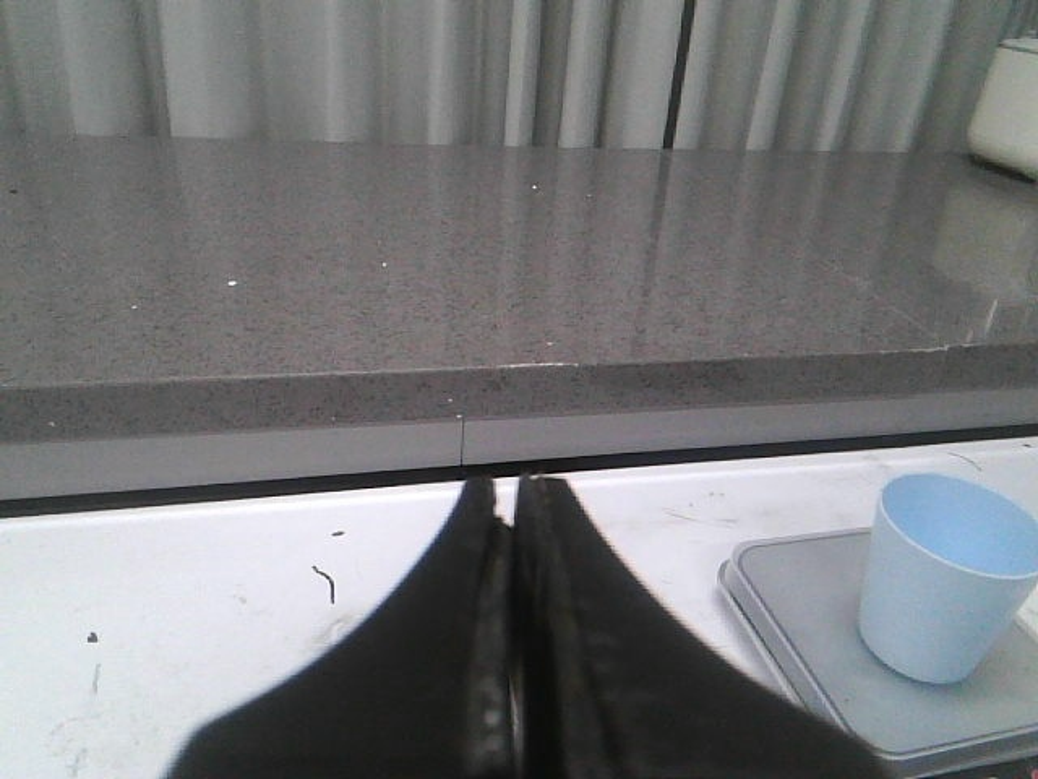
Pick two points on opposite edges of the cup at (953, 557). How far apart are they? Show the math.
Physical size ≈ 10.0 cm
Edge pixels: (933, 683), (966, 482)
Size in pixels = √((966 - 933)² + (683 - 482)²) = 204 px
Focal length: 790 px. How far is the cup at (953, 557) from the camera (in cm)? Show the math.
Distance = focal length · physical size / size in pixels = 790 · 10.0 / 204 = 38.7 cm
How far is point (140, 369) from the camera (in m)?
0.513
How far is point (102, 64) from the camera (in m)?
1.003
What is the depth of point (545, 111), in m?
1.153
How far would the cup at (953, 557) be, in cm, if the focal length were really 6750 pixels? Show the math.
Distance = focal length · physical size / size in pixels = 6750 · 10.0 / 204 = 330.9 cm
